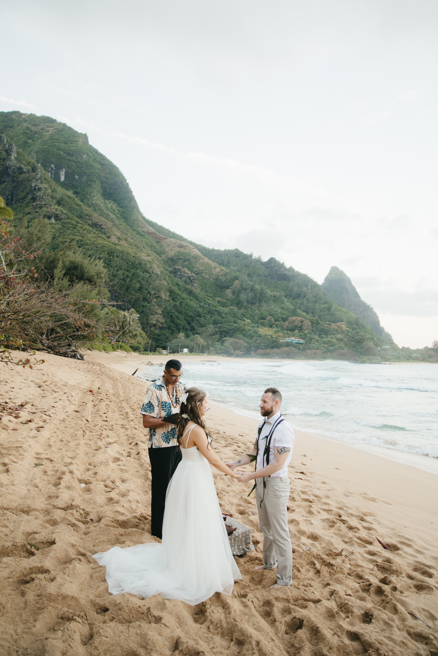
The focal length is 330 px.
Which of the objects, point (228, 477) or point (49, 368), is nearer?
point (228, 477)

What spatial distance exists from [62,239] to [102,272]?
160 ft

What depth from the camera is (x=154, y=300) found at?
7875cm

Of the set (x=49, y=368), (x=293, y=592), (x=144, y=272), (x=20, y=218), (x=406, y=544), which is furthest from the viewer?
(x=144, y=272)

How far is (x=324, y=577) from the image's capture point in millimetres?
2809

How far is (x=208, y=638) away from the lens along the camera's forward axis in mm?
1972

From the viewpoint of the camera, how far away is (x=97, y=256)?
6919 centimetres

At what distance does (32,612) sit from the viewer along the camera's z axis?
1.92m

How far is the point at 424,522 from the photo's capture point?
4352mm

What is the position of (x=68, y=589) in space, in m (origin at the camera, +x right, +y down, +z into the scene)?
(-0.98, 1.71, 2.12)

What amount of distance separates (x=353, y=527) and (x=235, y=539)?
1679mm

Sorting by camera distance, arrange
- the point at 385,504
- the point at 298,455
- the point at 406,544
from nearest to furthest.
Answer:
1. the point at 406,544
2. the point at 385,504
3. the point at 298,455

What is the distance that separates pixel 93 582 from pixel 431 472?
691 centimetres

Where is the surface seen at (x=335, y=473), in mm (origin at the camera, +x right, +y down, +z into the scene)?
(2175, 2739, 6098)

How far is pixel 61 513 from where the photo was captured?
3281 millimetres

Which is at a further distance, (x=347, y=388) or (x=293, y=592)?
(x=347, y=388)

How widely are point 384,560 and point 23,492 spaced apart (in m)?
3.84

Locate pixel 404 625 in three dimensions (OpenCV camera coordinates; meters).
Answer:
(1.31, 2.10, 2.30)

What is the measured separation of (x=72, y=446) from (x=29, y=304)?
244cm

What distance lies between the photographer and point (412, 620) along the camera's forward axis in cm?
234

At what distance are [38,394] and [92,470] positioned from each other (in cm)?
443

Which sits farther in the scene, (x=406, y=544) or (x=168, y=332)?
(x=168, y=332)

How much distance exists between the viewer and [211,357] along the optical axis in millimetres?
61188
